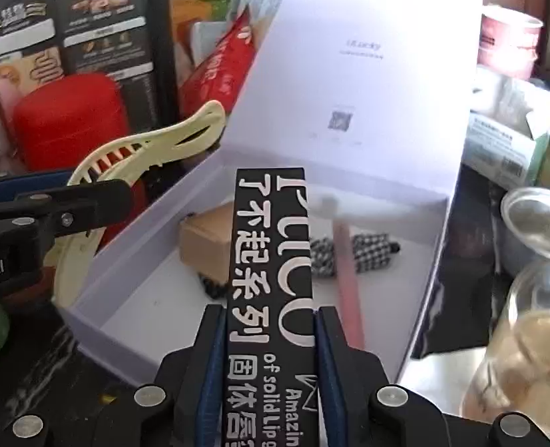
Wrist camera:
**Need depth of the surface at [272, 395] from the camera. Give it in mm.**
98 millimetres

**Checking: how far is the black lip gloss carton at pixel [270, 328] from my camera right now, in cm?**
11.0 centimetres

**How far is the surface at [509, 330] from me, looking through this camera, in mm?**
155 millimetres

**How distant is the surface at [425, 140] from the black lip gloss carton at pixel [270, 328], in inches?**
10.6 inches

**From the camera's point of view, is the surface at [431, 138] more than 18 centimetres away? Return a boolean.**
True

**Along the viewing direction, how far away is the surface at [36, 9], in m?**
0.322 metres

